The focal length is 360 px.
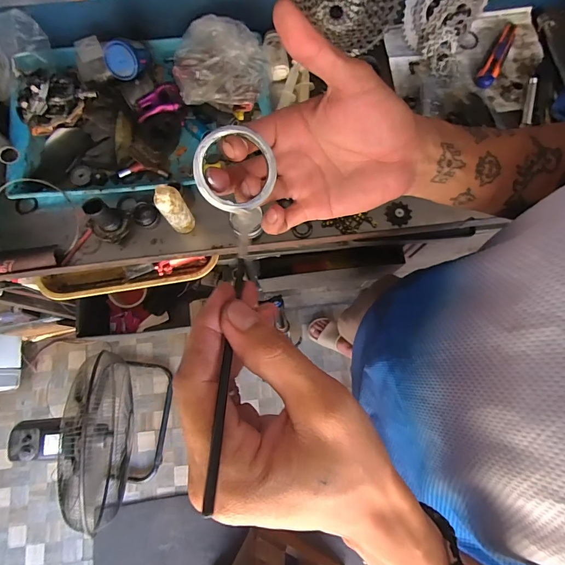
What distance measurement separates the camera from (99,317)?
80.3cm

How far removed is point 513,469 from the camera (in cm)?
20.6

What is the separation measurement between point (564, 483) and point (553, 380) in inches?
1.94

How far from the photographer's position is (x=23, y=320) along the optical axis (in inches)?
45.52

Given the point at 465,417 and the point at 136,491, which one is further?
the point at 136,491

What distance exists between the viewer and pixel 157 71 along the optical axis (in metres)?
0.671

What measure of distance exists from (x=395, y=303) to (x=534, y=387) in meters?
0.243

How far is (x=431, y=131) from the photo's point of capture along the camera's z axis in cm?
27.4

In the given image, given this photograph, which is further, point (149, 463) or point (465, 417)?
point (149, 463)

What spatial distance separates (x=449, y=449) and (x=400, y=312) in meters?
0.163

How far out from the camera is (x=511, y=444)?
0.208m

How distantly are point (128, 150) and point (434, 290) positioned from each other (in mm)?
535

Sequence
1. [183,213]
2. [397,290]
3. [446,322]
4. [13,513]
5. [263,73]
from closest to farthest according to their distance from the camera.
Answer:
[446,322] < [397,290] < [183,213] < [263,73] < [13,513]

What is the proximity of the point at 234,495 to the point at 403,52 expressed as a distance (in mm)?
791

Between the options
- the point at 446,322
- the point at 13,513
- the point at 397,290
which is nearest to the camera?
the point at 446,322

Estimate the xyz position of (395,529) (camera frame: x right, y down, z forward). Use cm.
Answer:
(5.5, 12.0, 17.3)

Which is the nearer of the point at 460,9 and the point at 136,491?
the point at 460,9

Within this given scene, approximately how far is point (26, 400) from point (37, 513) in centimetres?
40.2

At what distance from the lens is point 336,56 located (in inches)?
8.71

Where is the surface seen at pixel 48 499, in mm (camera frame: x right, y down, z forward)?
(-854, 790, 1303)

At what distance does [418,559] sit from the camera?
6.93 inches

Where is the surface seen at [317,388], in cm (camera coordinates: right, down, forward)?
(1.5, 4.6, 15.4)

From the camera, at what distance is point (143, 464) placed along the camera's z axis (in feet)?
4.341
